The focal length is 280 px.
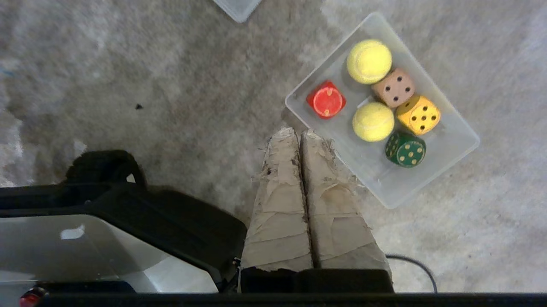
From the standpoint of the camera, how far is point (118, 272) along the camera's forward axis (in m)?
0.318

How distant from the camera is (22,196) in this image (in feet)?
1.059

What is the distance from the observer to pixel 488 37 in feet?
1.428

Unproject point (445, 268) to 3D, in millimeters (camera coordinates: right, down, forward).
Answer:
(378, 249, 593)

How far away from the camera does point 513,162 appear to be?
504 millimetres

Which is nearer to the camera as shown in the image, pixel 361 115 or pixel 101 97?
pixel 361 115

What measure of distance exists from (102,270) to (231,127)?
11.49 inches

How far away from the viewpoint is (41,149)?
1.782 ft

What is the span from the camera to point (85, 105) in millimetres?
507

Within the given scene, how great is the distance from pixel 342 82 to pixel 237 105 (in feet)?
0.612

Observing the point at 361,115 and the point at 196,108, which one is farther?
the point at 196,108

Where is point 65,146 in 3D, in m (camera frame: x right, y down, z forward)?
(-0.410, -0.018, 0.537)

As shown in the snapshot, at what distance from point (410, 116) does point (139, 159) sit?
498 millimetres

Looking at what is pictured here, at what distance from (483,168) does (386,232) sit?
0.716ft

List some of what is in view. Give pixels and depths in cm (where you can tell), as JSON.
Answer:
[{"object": "yellow die", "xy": [418, 114], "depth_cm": 42.9}, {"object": "clear box", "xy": [386, 188]}, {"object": "dark green die", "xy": [404, 149], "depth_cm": 45.0}, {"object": "beige die", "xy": [393, 87], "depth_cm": 41.6}, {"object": "cable", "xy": [417, 263]}]

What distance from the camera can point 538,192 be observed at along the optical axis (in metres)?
0.522

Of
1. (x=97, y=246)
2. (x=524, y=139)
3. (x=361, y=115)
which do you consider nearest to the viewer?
(x=97, y=246)

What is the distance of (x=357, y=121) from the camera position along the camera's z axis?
1.462 ft
